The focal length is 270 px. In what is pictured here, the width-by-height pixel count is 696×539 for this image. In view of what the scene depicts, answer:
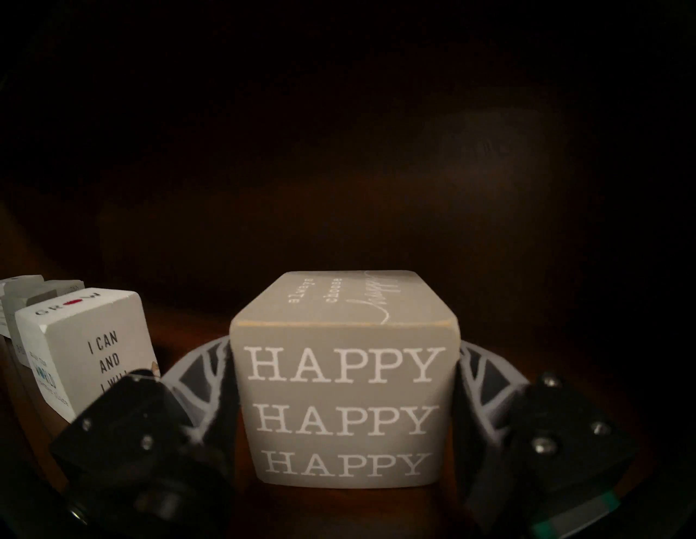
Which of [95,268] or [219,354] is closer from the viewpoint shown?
[219,354]

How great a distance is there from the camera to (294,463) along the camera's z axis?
0.311ft

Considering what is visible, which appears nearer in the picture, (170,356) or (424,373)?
(424,373)

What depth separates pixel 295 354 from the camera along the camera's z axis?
8.5 cm

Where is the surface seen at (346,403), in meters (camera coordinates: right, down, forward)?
(0.001, 0.048, 0.088)

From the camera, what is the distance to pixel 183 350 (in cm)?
25.6

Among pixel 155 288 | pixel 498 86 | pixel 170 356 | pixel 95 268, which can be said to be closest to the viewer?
pixel 498 86

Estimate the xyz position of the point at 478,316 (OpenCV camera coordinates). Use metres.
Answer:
(0.139, 0.053, 0.264)

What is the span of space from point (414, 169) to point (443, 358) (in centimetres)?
22.1

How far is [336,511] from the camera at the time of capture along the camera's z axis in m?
0.09

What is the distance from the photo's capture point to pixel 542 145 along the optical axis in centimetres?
21.3

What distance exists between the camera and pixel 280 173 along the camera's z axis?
1.049 feet

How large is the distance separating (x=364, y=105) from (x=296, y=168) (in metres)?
0.10

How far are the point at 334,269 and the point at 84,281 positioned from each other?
0.60 meters

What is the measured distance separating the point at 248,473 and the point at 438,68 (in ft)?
1.12

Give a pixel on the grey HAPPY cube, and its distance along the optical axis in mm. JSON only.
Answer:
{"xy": [344, 407], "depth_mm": 88}

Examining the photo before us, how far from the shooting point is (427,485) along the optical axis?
99mm

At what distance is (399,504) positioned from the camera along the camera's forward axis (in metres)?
0.09
